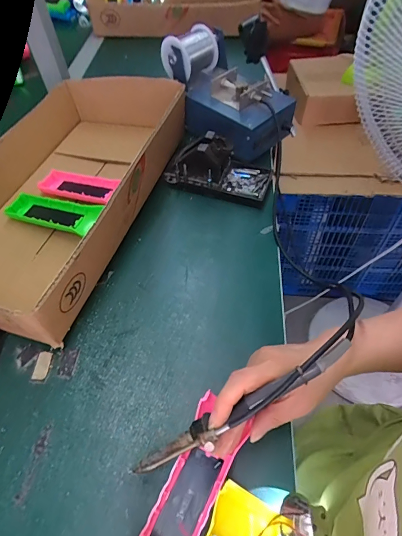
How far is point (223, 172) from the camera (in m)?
0.467
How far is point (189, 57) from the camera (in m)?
0.517
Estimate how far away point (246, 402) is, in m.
0.260
